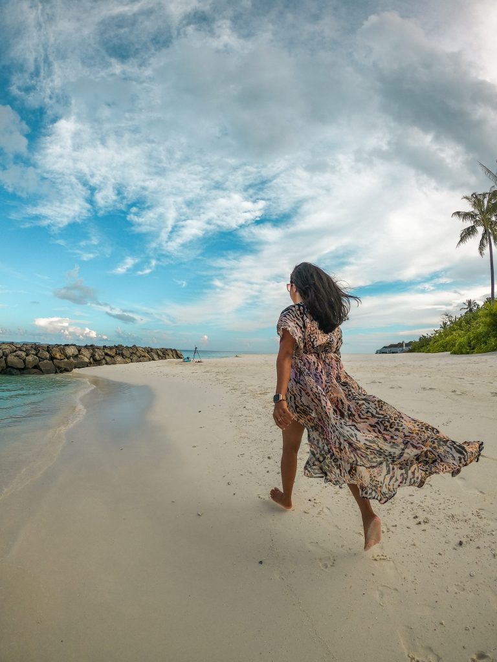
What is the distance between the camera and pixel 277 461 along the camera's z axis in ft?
12.9

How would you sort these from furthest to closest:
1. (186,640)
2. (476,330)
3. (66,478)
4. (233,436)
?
(476,330)
(233,436)
(66,478)
(186,640)

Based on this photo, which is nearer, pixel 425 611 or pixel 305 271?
pixel 425 611

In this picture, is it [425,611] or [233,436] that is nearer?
[425,611]

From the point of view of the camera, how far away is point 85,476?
375cm

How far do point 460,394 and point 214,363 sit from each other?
1808 centimetres

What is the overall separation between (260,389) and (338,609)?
6.94m

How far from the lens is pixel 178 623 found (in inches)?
69.8

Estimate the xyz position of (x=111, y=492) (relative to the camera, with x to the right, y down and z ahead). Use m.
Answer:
(-1.33, 1.57, 3.31)

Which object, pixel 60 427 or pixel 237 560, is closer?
pixel 237 560

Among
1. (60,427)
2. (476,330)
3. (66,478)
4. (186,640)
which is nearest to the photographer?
(186,640)

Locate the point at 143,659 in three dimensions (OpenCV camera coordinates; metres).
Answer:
(-0.49, 1.53, 1.59)

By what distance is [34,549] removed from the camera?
2375 millimetres

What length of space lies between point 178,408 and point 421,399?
4.74m

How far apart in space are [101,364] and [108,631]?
2902 cm

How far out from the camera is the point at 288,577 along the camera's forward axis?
2080 millimetres

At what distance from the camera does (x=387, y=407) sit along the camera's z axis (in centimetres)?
234

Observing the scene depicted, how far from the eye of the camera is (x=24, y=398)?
10.1m

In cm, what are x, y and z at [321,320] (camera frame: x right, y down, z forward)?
(53, -7, 250)

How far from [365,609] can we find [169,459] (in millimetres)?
2882

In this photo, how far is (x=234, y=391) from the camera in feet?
28.7

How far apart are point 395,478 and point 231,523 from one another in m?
1.33

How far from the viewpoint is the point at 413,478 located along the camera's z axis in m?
2.16
